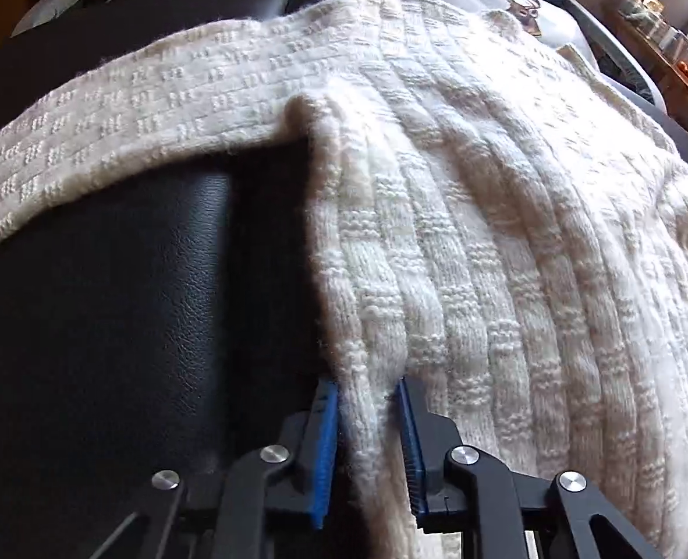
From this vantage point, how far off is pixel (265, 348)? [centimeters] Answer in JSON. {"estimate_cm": 12.7}
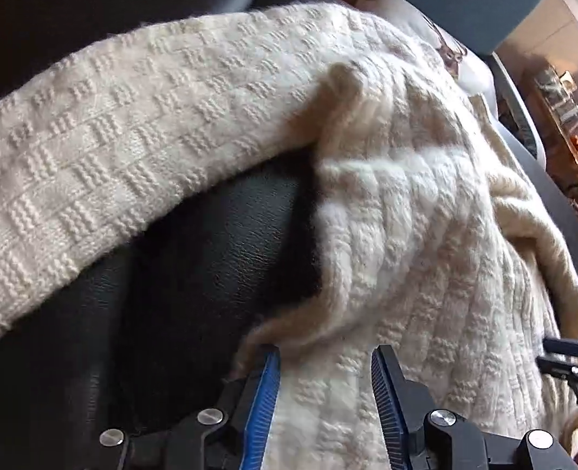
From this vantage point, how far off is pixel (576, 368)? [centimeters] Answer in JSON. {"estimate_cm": 20.9}
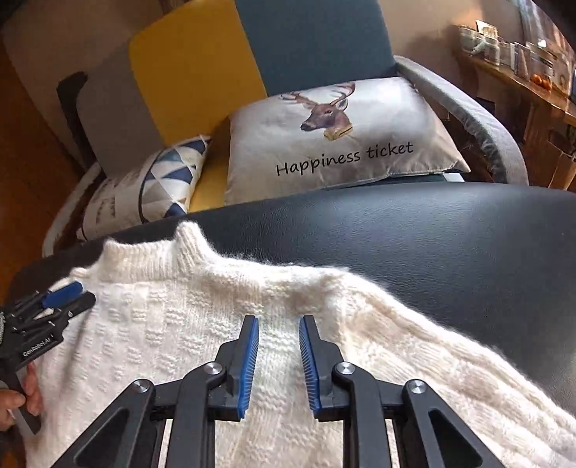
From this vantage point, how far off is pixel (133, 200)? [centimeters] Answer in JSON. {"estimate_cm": 53.2}
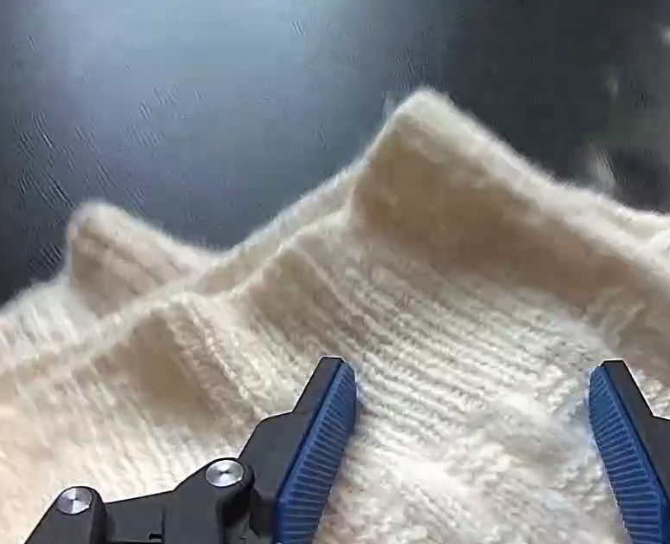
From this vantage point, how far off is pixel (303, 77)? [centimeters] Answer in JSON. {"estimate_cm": 22.0}
